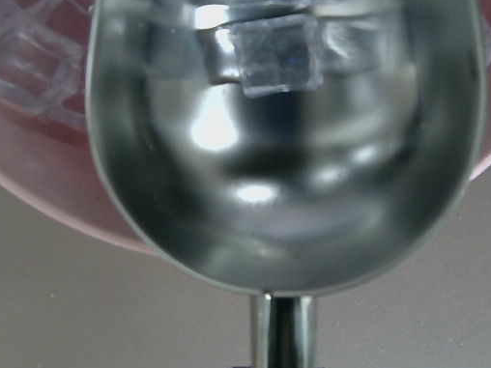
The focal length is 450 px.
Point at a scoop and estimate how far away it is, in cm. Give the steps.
Location: (287, 193)
Edge pixels: (93, 150), (477, 150)
Apparent size = 477 - 93 = 384 px
Actual size ≈ 9.8 cm
Distance from the camera = focal length * actual size / apparent size = 450 * 9.8 / 384 = 11.5 cm
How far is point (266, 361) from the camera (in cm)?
10.0
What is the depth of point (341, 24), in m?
0.127
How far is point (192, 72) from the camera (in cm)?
12.7
